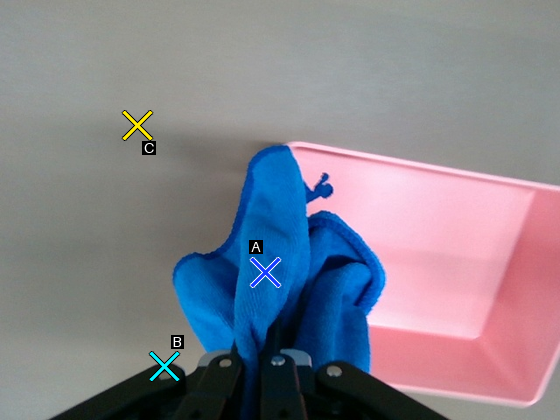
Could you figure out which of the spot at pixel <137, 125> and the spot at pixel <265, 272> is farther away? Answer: The spot at pixel <137, 125>.
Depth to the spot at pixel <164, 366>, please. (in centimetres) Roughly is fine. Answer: 11 centimetres.
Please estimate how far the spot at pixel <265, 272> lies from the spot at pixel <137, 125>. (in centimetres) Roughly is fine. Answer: 31 centimetres.
